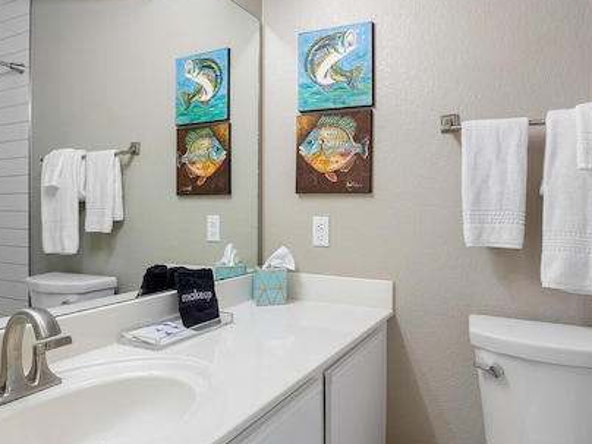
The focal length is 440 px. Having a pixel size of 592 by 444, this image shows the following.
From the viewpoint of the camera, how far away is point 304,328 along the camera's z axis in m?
1.35

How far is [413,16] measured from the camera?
1502 mm

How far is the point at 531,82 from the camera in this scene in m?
1.33

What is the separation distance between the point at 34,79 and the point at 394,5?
3.77ft

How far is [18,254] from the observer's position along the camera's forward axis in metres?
1.04

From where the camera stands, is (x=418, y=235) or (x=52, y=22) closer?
(x=52, y=22)

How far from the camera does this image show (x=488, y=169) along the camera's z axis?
1.31 meters

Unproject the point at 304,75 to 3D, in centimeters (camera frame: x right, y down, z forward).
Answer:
(4, -56, 170)

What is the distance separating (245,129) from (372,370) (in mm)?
1006

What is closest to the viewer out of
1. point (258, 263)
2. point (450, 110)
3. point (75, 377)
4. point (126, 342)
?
point (75, 377)

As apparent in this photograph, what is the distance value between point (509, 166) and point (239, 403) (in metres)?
1.00

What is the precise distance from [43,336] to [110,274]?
42 centimetres

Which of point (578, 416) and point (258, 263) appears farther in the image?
point (258, 263)

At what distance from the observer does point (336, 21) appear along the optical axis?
1.64m

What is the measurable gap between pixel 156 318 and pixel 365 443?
75cm

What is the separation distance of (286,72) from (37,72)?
2.98 feet

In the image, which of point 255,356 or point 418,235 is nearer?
point 255,356

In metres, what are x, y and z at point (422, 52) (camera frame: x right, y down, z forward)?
(0.44, -0.59, 1.49)

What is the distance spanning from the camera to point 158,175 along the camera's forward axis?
4.74ft

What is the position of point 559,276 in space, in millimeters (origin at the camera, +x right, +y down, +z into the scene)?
(747, 153, 1210)

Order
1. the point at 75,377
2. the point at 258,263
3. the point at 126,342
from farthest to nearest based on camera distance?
the point at 258,263
the point at 126,342
the point at 75,377

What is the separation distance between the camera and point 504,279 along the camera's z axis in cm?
139

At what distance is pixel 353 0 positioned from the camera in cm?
161
